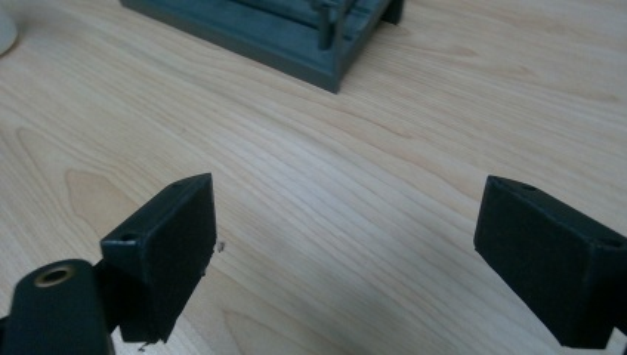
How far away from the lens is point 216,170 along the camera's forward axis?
17.6 centimetres

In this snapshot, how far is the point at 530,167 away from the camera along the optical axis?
0.17m

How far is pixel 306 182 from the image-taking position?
0.555 ft

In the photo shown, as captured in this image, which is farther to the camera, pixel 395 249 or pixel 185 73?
pixel 185 73

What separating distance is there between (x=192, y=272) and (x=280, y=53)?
169 mm

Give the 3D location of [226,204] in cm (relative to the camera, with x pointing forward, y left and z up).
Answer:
(16.4, 4.4, -1.4)

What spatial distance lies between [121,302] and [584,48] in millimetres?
299

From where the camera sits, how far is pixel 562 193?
0.16 meters

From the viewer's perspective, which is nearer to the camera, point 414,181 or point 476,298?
point 476,298

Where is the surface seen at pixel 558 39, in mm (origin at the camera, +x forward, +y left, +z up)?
(228, -176, 99)

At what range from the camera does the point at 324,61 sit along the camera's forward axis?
20.1cm

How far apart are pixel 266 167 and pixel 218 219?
0.04 meters

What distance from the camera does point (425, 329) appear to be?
0.13 meters

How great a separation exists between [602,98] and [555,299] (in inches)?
7.52

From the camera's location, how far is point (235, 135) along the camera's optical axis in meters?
0.19

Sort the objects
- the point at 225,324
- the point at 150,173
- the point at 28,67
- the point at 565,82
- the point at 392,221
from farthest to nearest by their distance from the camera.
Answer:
the point at 28,67
the point at 565,82
the point at 150,173
the point at 392,221
the point at 225,324

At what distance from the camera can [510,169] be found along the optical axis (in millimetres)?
167
